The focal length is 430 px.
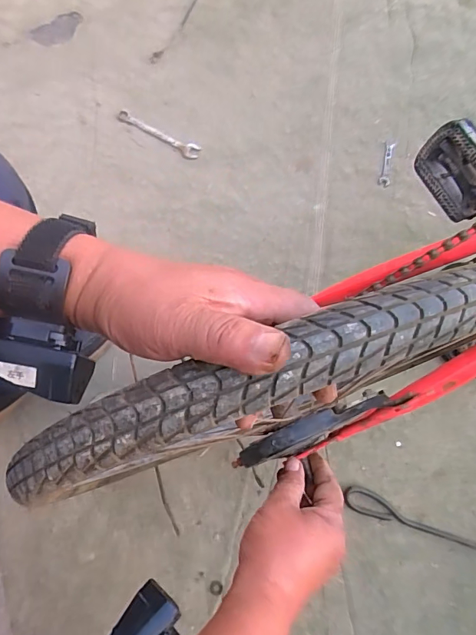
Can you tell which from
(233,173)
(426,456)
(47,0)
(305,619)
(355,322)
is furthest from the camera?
(47,0)

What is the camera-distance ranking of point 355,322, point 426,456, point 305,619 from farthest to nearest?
point 426,456 > point 305,619 > point 355,322

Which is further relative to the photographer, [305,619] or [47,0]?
[47,0]

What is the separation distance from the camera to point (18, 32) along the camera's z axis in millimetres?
983

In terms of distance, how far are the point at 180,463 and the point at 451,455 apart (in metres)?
0.445

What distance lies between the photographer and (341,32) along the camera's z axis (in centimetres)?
99.0

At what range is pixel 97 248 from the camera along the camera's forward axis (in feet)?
0.799

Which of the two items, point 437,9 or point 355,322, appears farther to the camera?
point 437,9

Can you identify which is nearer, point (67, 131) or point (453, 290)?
point (453, 290)

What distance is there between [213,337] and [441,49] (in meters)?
1.102

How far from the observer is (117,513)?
666 millimetres

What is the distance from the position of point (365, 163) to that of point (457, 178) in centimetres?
47.3

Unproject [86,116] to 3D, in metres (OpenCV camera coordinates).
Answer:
(-0.318, -0.421, 0.913)

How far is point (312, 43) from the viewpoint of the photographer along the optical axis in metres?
0.967

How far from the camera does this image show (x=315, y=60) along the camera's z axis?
95.0 cm

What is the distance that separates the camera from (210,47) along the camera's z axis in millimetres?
954

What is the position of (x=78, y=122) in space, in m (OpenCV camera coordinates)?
(-0.334, -0.407, 0.911)

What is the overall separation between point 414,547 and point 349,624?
0.148m

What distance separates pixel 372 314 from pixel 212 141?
776 millimetres

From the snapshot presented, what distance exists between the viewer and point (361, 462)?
710 mm

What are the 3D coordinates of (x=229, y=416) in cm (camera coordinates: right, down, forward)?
(-0.4, 4.7, 20.8)

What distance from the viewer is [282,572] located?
1.021 ft

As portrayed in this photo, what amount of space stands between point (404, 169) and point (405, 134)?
8.6 cm
